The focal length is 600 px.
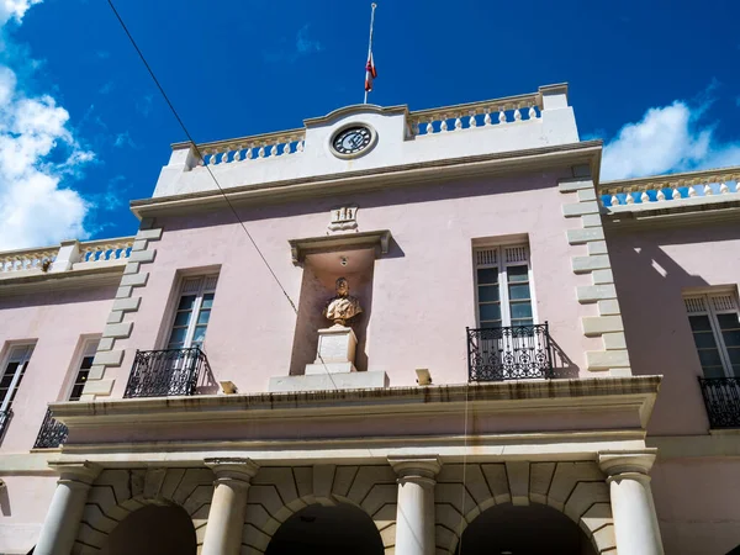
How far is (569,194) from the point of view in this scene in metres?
9.75

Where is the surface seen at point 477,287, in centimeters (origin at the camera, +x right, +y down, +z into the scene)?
(170, 17, 952)

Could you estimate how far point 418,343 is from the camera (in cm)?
905

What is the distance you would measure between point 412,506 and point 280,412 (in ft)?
7.51

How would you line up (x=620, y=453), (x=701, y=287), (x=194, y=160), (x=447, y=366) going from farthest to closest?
(x=194, y=160), (x=701, y=287), (x=447, y=366), (x=620, y=453)

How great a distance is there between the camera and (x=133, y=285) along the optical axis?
1116cm

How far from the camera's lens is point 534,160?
398 inches

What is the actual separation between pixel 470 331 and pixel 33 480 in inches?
337

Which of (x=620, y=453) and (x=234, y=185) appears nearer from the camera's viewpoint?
(x=620, y=453)

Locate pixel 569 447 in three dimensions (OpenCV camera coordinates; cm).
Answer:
(248, 211, 752)

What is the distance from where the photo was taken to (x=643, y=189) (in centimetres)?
1177

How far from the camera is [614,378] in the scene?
7520 millimetres

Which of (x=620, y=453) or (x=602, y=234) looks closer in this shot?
(x=620, y=453)

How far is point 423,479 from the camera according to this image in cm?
778

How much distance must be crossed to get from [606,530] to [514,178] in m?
5.61

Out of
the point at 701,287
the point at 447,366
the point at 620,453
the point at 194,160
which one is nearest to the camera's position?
the point at 620,453

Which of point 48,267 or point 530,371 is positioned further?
point 48,267

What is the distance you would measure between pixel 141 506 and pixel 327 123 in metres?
7.71

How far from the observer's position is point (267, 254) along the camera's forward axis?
35.4 feet

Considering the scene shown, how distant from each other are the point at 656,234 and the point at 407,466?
6.52m

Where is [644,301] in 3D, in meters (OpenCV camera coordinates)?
(4.71, 0.41, 10.36)

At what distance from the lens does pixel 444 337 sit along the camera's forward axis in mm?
8969

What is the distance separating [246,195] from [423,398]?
560cm
